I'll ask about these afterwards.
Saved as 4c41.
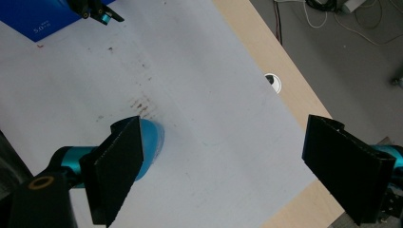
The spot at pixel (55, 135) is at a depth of 16.0 inches.
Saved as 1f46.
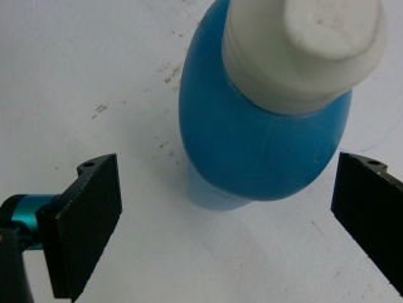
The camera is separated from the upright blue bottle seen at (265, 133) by 2.7 inches.
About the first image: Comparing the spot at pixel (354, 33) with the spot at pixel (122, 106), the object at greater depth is the spot at pixel (354, 33).
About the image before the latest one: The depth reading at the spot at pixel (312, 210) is 19.0 inches.
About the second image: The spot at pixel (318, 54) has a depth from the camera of 1.8 inches.
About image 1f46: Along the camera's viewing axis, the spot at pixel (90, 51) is 10.0 inches out.
